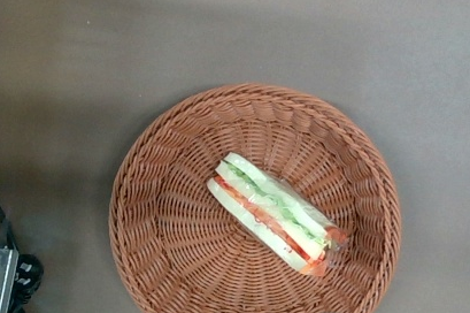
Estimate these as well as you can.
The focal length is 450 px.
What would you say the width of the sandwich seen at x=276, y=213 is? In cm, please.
5.3 cm
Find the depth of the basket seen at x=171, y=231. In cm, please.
49.2 cm
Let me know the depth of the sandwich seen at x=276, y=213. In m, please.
0.393 m
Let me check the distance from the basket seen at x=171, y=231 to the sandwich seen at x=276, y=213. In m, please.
0.151 m
